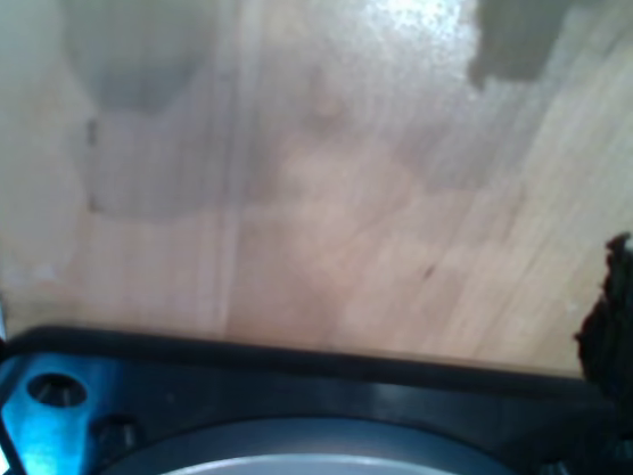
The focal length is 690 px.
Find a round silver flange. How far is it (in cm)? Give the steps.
Location: (328, 466)
Edge pixels: (122, 465), (500, 465)
Size in the image = 500 - 122 = 378 px
Actual size: about 8.0 cm
Depth = focal length * actual size / size in the image = 690 * 8.0 / 378 = 14.6 cm
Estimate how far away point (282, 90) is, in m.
0.100
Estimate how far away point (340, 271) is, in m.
0.125
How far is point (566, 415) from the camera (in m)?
0.144
